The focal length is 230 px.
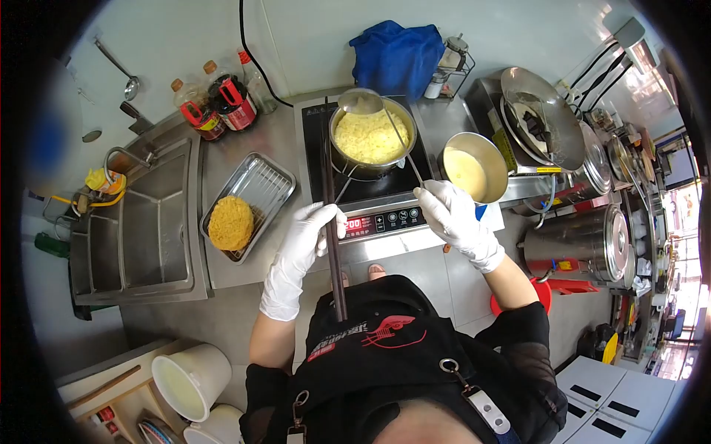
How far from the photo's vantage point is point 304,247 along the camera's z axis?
11.73 inches

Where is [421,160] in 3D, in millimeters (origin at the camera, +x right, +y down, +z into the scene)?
(136, -191, 564)

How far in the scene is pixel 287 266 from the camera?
0.966ft

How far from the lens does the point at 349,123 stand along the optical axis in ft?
1.51

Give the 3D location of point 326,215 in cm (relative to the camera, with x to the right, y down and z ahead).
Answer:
(-5.9, -2.5, 30.8)

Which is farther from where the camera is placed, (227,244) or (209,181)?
(209,181)

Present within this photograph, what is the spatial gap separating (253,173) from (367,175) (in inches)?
14.58

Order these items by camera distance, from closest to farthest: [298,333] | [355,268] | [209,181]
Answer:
1. [298,333]
2. [209,181]
3. [355,268]

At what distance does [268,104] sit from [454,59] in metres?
0.63

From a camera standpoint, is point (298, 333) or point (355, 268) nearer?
point (298, 333)

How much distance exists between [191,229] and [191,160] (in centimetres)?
24.8

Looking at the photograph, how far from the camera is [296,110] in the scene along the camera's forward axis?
54.2 cm

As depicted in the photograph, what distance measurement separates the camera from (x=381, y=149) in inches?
18.37

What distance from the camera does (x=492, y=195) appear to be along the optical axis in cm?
60.2

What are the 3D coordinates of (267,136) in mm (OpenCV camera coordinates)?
(-382, -364, 732)

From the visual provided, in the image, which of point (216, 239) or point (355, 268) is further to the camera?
point (355, 268)

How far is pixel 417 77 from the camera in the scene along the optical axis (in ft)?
1.79

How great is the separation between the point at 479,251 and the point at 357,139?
33.9cm

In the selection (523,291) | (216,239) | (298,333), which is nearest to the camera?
(523,291)

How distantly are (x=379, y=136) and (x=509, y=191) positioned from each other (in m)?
0.70

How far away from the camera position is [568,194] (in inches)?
34.09

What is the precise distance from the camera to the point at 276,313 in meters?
0.30

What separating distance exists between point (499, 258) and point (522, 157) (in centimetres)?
58.1
